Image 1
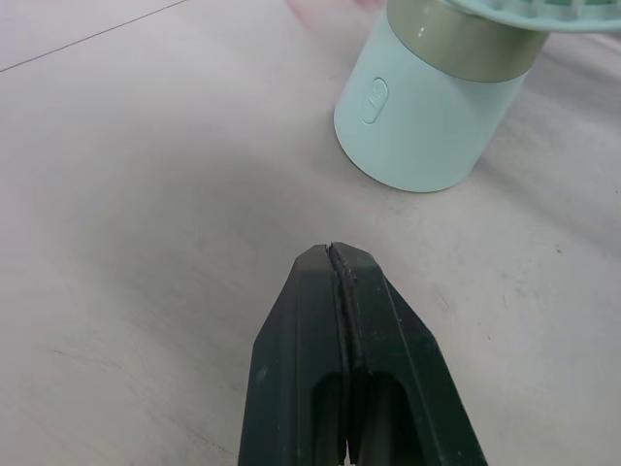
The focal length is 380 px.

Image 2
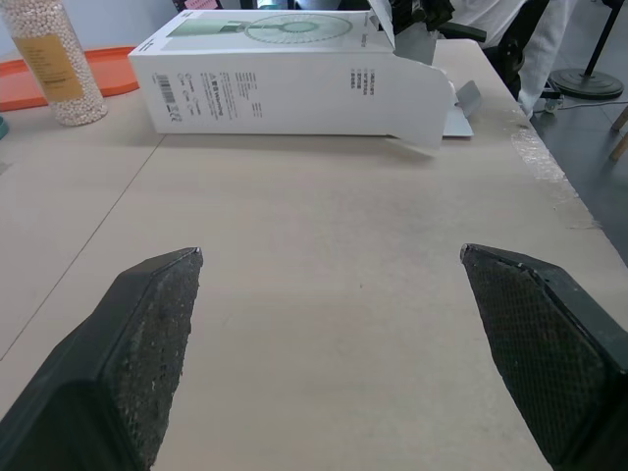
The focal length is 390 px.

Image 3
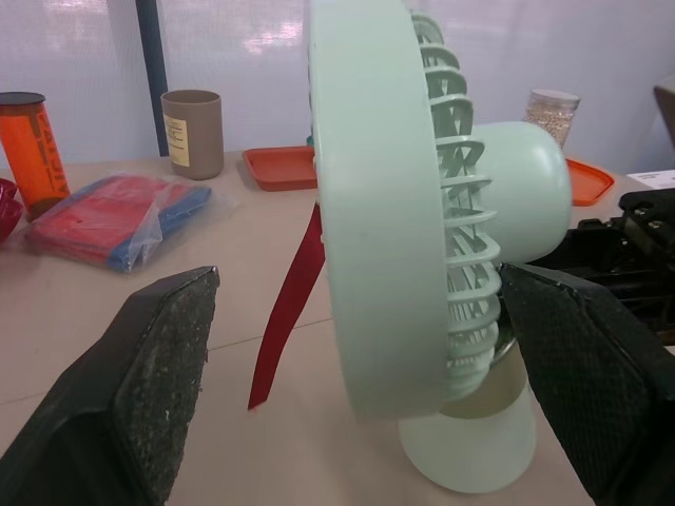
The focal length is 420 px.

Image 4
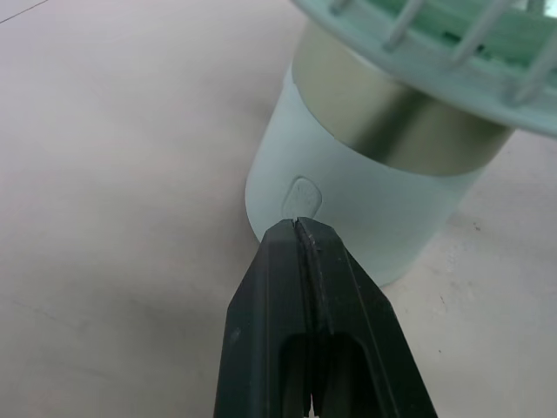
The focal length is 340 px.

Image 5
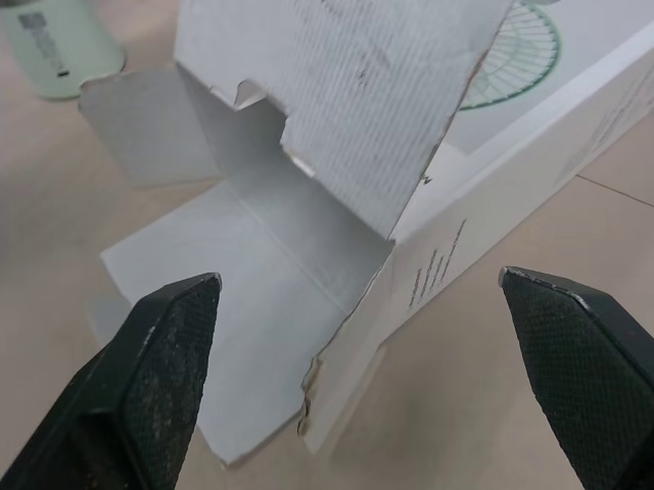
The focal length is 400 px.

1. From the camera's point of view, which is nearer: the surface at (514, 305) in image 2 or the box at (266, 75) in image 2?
The surface at (514, 305) in image 2
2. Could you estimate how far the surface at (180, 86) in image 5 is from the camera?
0.205 meters
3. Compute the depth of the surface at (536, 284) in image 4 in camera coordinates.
0.142 meters
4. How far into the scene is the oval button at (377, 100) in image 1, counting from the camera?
0.168 meters
